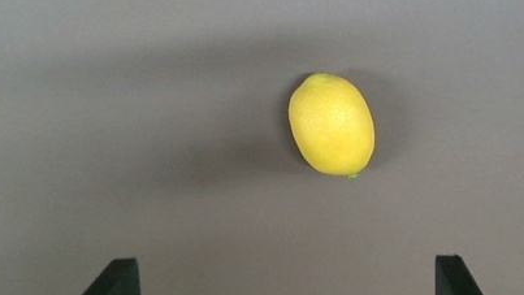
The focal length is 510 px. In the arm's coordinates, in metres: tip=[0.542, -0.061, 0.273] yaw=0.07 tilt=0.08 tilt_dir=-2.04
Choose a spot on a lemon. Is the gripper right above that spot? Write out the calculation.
Lemon: pixel (332, 124)
Spot straight below the gripper: (317, 101)
Gap right in the image ≈ 0.012 m
Gap up in the image ≈ -0.016 m
Image right, in the arm's axes = (cos(yaw), sin(yaw)) = (cos(0.07), sin(0.07)) = (0.998, 0.070)
Image up, in the arm's axes = (-sin(yaw), cos(yaw)) = (-0.070, 0.998)
Move = gap right · image right + gap up · image up = 0.012 · (0.998, 0.070) + (-0.016) · (-0.070, 0.998) = (0.013, -0.015) m
Target = tip + move = (0.542, -0.061) + (0.013, -0.015) = (0.555, -0.076) m
Distance to move = √(0.013² + (-0.015)²) = 0.01985 m
Lined up (within 0.02 m)? 0.01985 < 0.02, so yes
